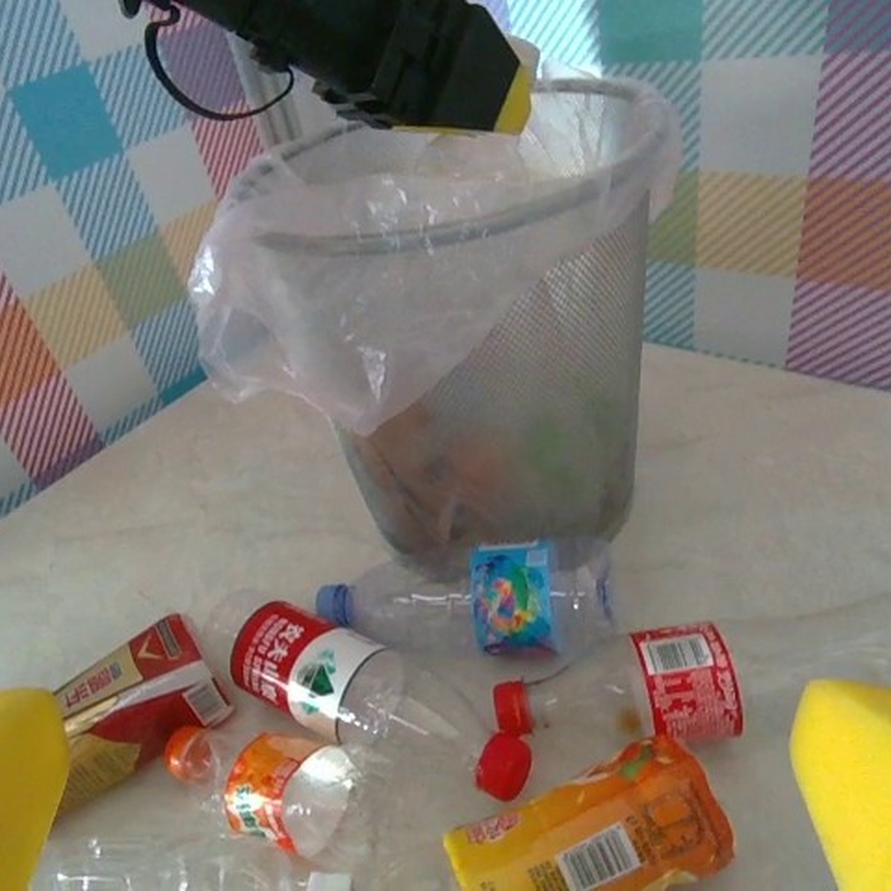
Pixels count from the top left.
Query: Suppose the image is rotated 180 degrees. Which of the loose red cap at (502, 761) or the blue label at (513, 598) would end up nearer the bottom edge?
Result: the blue label
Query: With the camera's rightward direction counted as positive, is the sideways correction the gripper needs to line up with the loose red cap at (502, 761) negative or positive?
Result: positive
